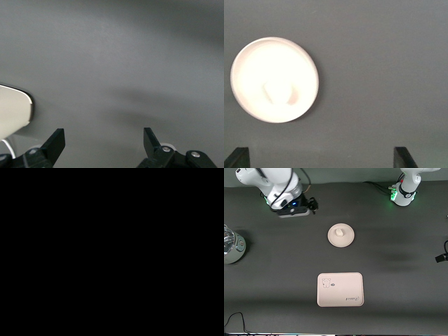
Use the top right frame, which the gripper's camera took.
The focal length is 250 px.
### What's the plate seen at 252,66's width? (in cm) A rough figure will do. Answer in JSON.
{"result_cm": 20}

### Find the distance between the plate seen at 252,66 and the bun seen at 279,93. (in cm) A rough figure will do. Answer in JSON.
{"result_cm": 9}

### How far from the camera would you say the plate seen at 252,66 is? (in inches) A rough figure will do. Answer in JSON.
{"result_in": 22}

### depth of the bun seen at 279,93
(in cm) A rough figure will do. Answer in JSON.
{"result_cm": 57}

